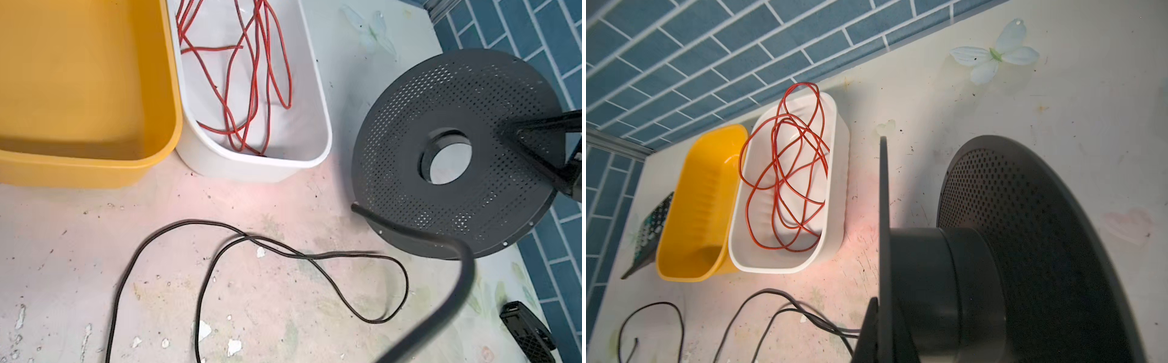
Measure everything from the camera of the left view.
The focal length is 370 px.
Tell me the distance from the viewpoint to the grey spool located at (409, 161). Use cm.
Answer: From where the picture was taken, the grey spool located at (409, 161) is about 43.7 centimetres away.
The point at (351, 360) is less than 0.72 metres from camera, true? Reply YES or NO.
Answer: YES
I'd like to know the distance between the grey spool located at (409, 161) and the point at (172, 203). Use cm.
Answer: Taking depth into account, the grey spool located at (409, 161) and the point at (172, 203) are 26.4 centimetres apart.
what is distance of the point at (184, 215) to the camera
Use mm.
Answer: Along the camera's viewing axis, the point at (184, 215) is 344 millimetres out.
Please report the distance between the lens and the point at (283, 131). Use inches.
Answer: The distance from the camera to the point at (283, 131) is 18.1 inches.
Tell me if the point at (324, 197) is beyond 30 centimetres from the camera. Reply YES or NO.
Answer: YES
